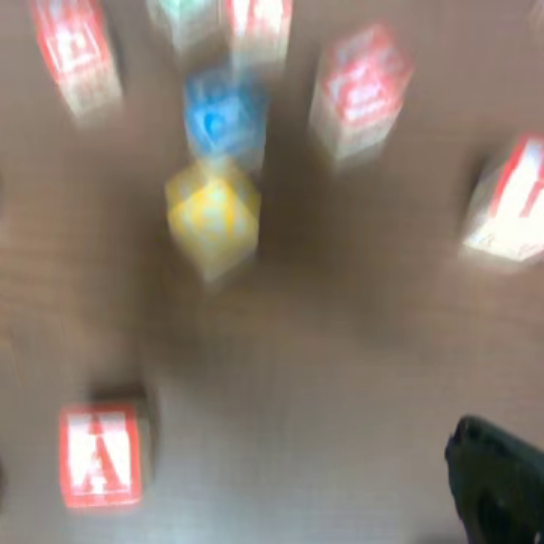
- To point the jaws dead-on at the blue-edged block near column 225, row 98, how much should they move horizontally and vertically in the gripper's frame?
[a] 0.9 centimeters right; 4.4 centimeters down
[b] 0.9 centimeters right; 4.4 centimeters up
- [b]
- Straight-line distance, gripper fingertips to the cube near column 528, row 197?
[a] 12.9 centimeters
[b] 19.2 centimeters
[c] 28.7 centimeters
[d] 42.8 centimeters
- [b]
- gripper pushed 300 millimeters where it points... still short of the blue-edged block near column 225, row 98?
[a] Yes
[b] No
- [b]
